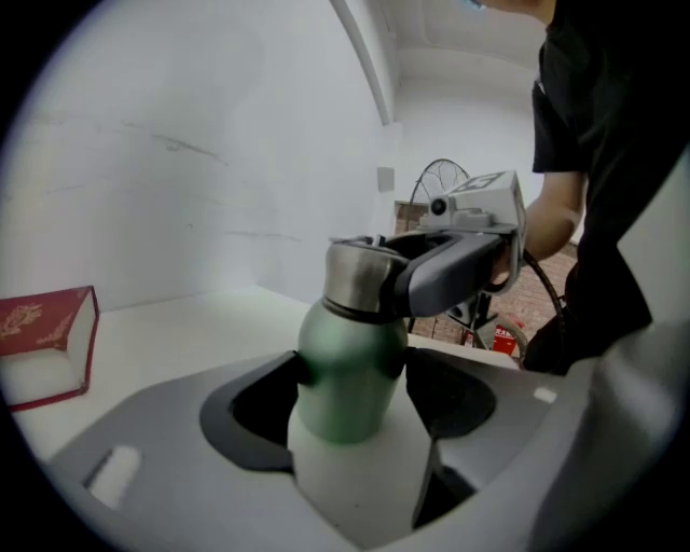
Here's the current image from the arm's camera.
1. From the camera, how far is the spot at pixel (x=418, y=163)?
1240mm.
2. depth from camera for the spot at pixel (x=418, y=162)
1239mm.
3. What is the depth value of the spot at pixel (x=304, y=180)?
503mm.
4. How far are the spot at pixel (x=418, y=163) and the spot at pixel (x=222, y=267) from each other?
1651mm.
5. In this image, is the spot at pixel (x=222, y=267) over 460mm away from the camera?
No.
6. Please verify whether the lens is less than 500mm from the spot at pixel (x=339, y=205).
No.
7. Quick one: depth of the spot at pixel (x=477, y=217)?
109mm.
